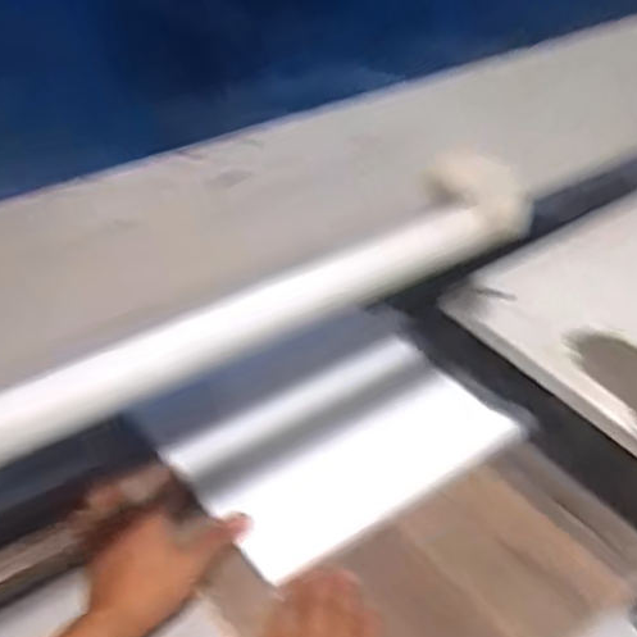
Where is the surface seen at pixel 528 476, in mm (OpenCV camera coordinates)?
(189, 142, 718)

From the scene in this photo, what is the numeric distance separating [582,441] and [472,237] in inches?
17.15

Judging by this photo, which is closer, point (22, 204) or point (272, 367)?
point (22, 204)

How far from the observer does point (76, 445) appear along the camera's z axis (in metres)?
0.72

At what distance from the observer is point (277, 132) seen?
1.779 ft

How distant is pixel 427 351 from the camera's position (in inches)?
33.22

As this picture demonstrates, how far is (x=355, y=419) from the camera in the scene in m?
0.76

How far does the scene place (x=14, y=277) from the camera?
495 mm

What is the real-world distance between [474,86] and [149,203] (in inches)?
10.00

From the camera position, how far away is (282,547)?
666mm

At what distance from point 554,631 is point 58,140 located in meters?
0.61

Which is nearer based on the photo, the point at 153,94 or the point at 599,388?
the point at 599,388

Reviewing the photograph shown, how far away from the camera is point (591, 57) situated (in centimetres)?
66.7

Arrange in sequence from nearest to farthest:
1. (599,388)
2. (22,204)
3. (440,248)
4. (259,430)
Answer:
(22,204) < (440,248) < (599,388) < (259,430)

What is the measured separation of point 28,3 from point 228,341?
33.8 cm

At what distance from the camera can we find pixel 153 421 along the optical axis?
754 mm

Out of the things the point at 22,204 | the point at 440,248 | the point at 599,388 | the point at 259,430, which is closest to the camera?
the point at 22,204

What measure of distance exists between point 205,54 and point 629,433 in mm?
506

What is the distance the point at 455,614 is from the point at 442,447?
0.545 feet

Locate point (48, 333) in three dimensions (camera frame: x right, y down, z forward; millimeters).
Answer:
(-163, 10, 526)

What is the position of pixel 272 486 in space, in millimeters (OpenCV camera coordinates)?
(-38, 144, 706)

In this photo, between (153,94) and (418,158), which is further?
(153,94)

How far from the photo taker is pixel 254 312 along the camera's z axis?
50.8 centimetres
